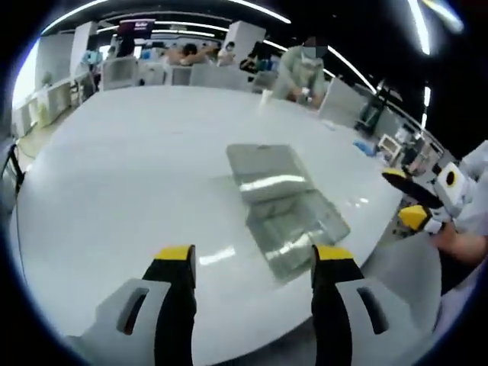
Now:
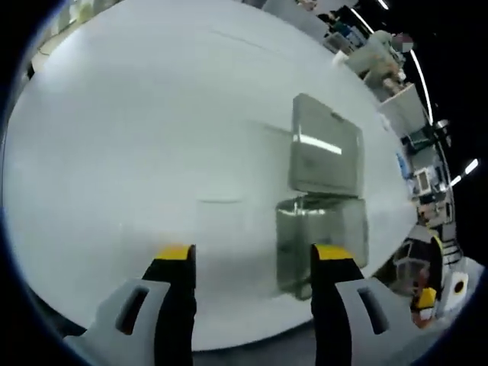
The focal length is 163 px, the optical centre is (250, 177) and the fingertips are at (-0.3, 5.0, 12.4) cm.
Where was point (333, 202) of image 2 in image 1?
[291, 200]
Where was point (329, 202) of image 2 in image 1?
[287, 201]
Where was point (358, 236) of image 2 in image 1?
[330, 215]
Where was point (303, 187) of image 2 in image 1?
[255, 199]
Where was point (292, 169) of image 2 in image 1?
[241, 193]
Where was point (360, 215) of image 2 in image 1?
[321, 200]
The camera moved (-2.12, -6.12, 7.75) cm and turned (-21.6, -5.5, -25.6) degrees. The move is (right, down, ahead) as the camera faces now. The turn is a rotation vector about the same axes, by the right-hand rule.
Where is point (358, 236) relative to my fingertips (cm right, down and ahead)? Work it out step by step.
In image 1: (330, 215)
Lens distortion: too large to triangulate
Estimated depth ≈ 21.5 cm
Right of the camera ≈ 18.2 cm
Down from the camera ≈ 9.9 cm
From the fingertips = (right, down, depth) − fingertips = (18.2, 9.9, 21.5) − (-0.3, 5.0, 12.4) = (18.5, 4.9, 9.1) cm
If I closed now, would that point be between the fingertips? no
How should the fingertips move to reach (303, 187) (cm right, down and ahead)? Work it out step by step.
In image 1: (255, 199)
Lens distortion: small
Corrected for the turn = (255, 199) rotated by (21.6, 5.5, 25.6) degrees = (274, 142)
Disparity in y = 142 − 187 = -45 px
Pixels from centre = 142 − 177 = -35 px
Depth = (focal length × move down − pixels from centre × move ahead) / disparity = (163 × (-6.12) − (-35) × 7.75) / (-45) = (-997.56 − (-271.25)) / (-45) = -726.31 / (-45) = 16.1 cm
Right of the camera ≈ 5.5 cm
Down from the camera ≈ 1.0 cm
From the fingertips = (right, down, depth) − fingertips = (5.5, 1.0, 16.1) − (-0.3, 5.0, 12.4) = (5.8, -4.0, 3.7) cm
If I closed now, would that point be between the fingertips? no
